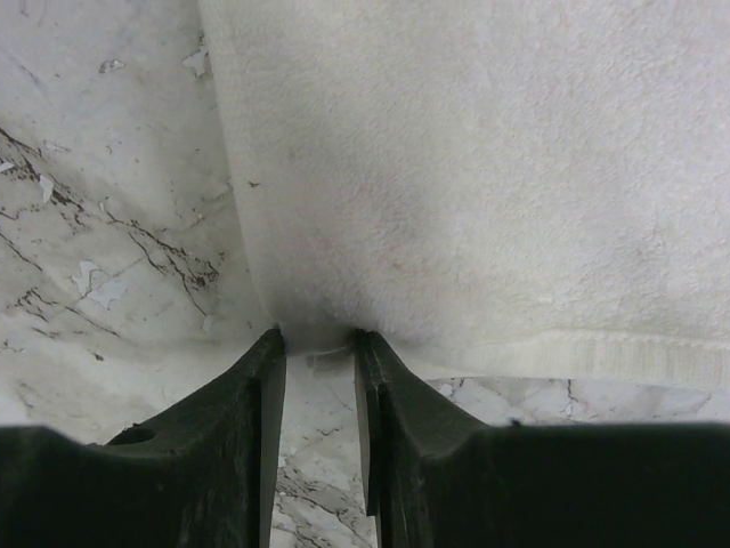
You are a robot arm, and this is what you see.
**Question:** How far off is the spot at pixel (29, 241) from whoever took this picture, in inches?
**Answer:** about 4.9 inches

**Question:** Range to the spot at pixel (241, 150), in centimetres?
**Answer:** about 11.9 centimetres

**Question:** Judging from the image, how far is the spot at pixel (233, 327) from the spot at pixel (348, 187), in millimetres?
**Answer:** about 55 millimetres

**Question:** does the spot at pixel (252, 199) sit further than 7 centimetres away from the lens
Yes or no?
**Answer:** yes

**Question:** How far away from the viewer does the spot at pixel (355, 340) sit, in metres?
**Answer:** about 0.153 metres

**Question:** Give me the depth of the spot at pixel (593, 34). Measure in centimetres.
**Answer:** about 11.3 centimetres

